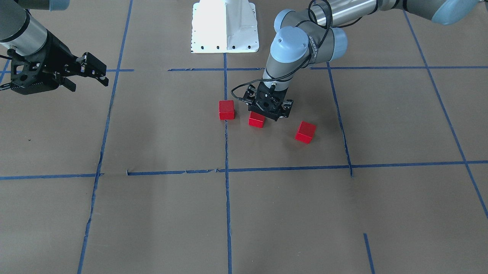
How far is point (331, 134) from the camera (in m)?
0.90
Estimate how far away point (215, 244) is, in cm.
74.7
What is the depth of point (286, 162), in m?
0.85
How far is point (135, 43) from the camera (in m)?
1.02
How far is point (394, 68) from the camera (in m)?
1.03
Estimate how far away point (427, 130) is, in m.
0.93
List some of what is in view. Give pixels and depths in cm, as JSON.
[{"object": "centre vertical blue tape", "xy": [228, 219], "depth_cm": 77.6}, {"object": "torn horizontal blue tape", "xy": [156, 172], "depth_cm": 82.0}, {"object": "short horizontal blue tape", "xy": [73, 175], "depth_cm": 80.9}, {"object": "wrinkled vertical blue tape", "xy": [331, 82], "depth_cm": 99.7}]
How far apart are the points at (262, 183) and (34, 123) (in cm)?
78.0
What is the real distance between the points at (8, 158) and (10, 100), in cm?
21.9
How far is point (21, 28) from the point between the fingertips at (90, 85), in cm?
21.8
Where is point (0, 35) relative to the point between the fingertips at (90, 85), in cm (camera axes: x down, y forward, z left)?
-4.1, -22.1, 2.6
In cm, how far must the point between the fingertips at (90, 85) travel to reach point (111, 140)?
23.4
